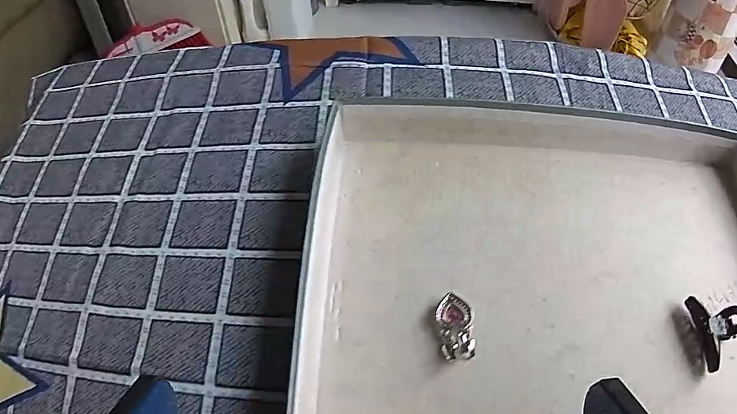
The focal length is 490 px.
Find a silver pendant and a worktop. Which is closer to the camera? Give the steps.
Silver pendant: at (456, 328), depth: about 22.6 cm
Worktop: at (152, 245), depth: about 26.6 cm
Compare the depths: 22.6 < 26.6
Answer: silver pendant
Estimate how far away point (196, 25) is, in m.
1.037
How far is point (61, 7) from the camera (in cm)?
92.7
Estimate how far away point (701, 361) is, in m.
0.215
